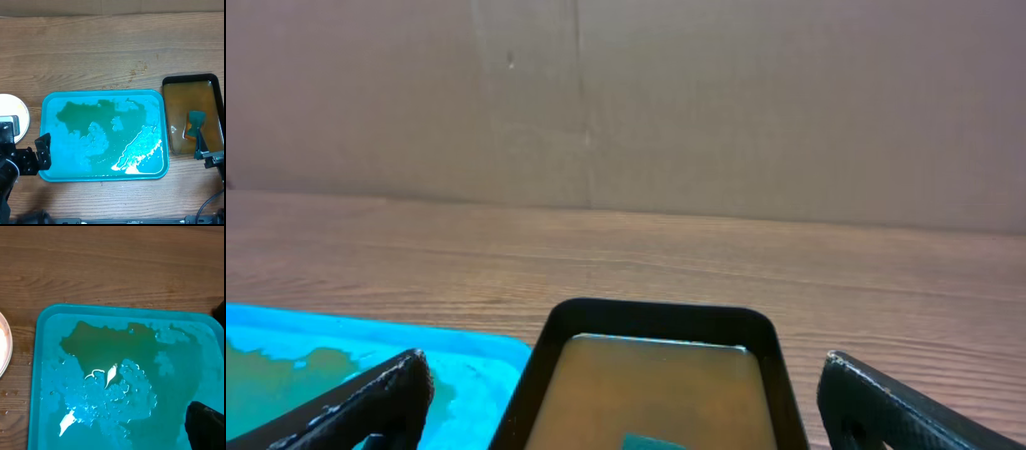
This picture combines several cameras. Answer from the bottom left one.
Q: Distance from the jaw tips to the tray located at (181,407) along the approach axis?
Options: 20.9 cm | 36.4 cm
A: 20.9 cm
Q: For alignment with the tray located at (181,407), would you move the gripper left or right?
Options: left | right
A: right
